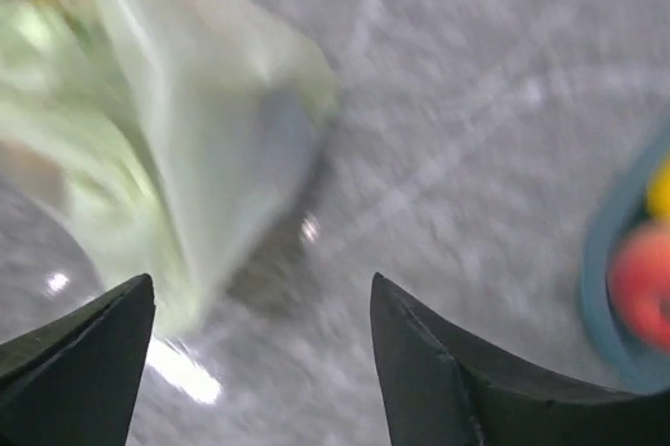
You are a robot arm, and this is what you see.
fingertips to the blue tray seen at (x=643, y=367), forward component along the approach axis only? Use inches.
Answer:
2.3in
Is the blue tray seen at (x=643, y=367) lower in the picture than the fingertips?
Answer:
yes
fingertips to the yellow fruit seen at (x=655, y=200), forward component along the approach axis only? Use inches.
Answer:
5.3in
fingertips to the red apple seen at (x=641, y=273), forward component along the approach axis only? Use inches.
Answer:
3.2in
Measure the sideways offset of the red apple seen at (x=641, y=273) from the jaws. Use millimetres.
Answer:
right: 215mm
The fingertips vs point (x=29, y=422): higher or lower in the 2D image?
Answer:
higher
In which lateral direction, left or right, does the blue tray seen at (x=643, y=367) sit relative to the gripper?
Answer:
right
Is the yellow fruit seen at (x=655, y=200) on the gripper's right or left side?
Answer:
right
